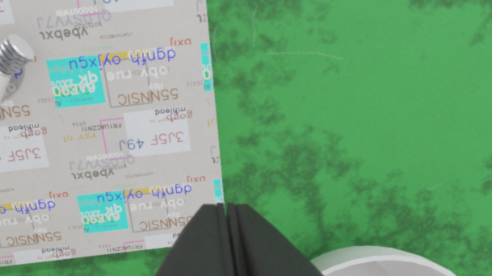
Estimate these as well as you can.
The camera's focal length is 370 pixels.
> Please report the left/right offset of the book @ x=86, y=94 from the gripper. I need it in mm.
60 left
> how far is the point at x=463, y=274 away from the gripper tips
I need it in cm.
23.5
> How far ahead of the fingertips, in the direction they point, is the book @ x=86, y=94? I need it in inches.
3.6
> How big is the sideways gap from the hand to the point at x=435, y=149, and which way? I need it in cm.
13.3 right
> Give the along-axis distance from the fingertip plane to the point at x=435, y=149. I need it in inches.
4.2
